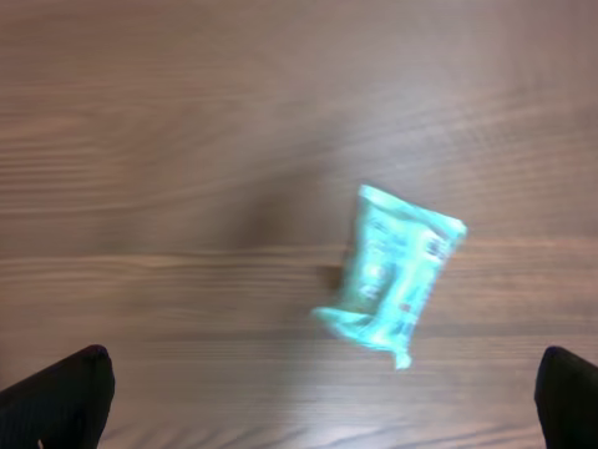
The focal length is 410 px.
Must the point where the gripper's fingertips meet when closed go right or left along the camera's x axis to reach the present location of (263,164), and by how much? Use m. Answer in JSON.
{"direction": "left", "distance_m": 0.032}

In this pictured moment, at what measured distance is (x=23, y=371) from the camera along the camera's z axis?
1.233 feet

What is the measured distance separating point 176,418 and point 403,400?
0.203 m

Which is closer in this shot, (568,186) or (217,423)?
(568,186)

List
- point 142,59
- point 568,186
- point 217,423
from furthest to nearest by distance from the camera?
point 217,423, point 142,59, point 568,186

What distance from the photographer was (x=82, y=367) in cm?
8.6

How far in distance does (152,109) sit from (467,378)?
35.0 cm

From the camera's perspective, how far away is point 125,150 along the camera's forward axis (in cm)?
34.6

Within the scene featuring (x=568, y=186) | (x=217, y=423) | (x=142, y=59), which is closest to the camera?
(x=568, y=186)

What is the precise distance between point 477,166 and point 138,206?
0.283m

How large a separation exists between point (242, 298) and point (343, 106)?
0.181m

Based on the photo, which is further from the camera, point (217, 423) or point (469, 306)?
point (217, 423)

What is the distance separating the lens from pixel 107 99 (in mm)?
343

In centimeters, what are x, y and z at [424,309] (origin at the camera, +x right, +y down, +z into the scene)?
(10.6, 7.2, 33.6)

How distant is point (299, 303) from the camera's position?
345 mm

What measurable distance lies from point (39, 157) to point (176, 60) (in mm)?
145

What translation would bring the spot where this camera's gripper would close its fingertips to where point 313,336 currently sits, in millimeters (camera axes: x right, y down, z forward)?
(9, 62, 252)

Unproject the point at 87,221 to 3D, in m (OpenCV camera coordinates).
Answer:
(-0.181, -0.003, 0.355)

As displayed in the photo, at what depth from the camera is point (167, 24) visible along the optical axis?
0.332 m

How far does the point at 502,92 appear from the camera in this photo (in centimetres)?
31.2

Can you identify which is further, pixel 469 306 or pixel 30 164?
pixel 30 164

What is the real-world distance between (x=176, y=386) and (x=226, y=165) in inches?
7.90

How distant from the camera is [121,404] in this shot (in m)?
0.371

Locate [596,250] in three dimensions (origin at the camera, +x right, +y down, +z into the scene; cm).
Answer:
(24.3, 2.1, 31.7)

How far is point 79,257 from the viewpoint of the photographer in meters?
0.359

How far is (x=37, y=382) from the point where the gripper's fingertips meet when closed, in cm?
5.5

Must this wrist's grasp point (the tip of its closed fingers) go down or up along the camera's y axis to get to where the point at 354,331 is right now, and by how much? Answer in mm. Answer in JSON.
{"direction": "down", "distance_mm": 49}
